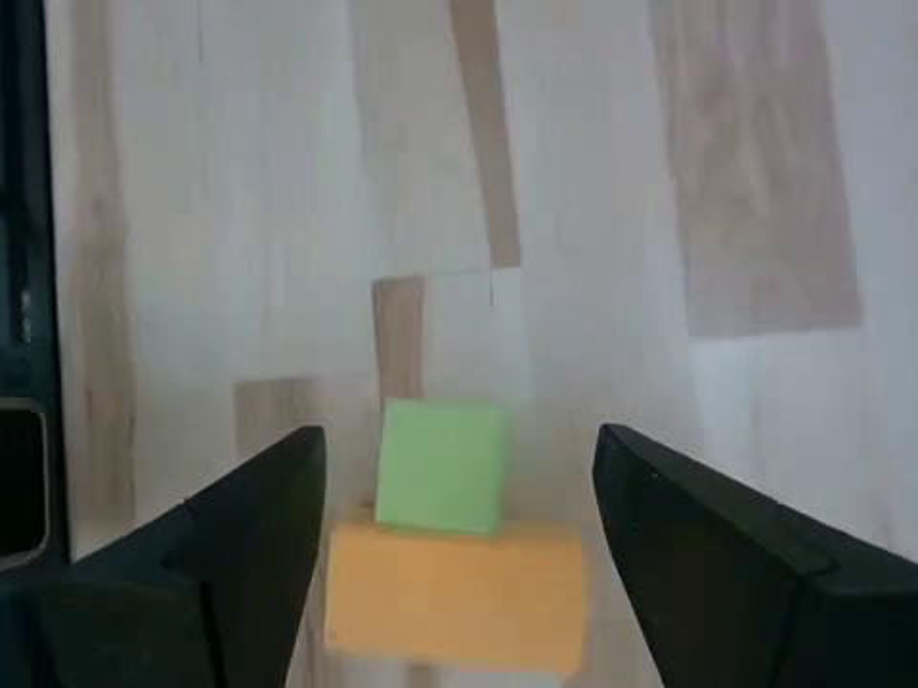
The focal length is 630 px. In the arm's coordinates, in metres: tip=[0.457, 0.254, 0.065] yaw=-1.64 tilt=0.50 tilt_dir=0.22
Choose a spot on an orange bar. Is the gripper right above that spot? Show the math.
Orange bar: pixel (463, 601)
Where the gripper would land: (473, 447)
Offset right in the picture ≈ -0.003 m
Offset up in the picture ≈ -0.034 m
Picture right, in the arm's axes = (cos(yaw), sin(yaw)) = (cos(-1.64), sin(-1.64)) = (-0.069, -0.998)
Picture up, in the arm's axes = (-sin(yaw), cos(yaw)) = (0.998, -0.069)
Move = offset right × picture right + offset up × picture up = -0.003 × (-0.069, -0.998) + (-0.034) × (0.998, -0.069) = (-0.034, 0.005) m
Goal = tip + move = (0.457, 0.254) + (-0.034, 0.005) = (0.423, 0.259) m
Distance to move = √((-0.034)² + 0.005²) = 0.034 m
Lined up (within 0.02 m)? 0.034 ≥ 0.02, so no
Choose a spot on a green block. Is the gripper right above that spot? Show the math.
Green block: pixel (442, 438)
Where the gripper would land: (473, 447)
Offset right in the picture ≈ -0.007 m
Offset up in the picture ≈ 0.002 m
Picture right, in the arm's axes = (cos(yaw), sin(yaw)) = (cos(-1.64), sin(-1.64)) = (-0.069, -0.998)
Picture up, in the arm's axes = (-sin(yaw), cos(yaw)) = (0.998, -0.069)
Move = offset right × picture right + offset up × picture up = -0.007 × (-0.069, -0.998) + 0.002 × (0.998, -0.069) = (0.002, 0.007) m
Goal = tip + move = (0.457, 0.254) + (0.002, 0.007) = (0.459, 0.261) m
Distance to move = √(0.002² + 0.007²) = 0.007 m
Lined up (within 0.02 m)? 0.007 < 0.02, so yes
